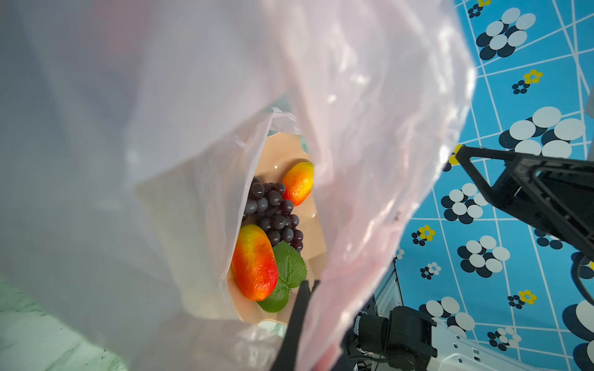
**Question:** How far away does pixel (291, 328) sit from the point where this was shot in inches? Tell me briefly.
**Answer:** Pixel (291, 328) is at a depth of 2.5 inches.

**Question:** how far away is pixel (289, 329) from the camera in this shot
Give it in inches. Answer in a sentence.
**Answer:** From the viewpoint of this photo, pixel (289, 329) is 2.5 inches away.

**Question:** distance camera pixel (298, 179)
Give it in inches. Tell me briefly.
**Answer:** Pixel (298, 179) is at a depth of 12.8 inches.

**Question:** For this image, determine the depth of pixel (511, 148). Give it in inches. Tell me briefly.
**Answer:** The camera's distance to pixel (511, 148) comes out to 21.3 inches.

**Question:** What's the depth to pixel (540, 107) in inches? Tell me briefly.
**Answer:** The distance from the camera to pixel (540, 107) is 20.1 inches.

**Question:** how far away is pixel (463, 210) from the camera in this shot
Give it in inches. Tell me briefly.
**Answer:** The depth at pixel (463, 210) is 23.9 inches.

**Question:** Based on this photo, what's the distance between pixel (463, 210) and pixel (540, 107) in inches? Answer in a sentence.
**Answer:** A string stretched from pixel (463, 210) to pixel (540, 107) would measure 11.6 inches.

